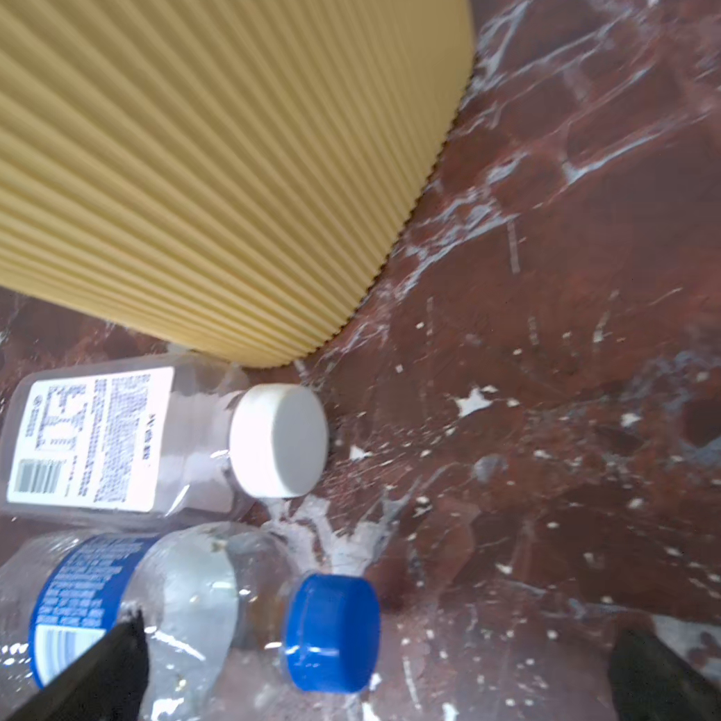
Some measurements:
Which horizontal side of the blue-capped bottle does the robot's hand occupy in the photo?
right
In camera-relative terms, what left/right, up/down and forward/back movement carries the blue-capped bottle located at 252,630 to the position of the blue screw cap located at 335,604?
1.0 inches to the right, then 0.4 inches up, then 0.3 inches back
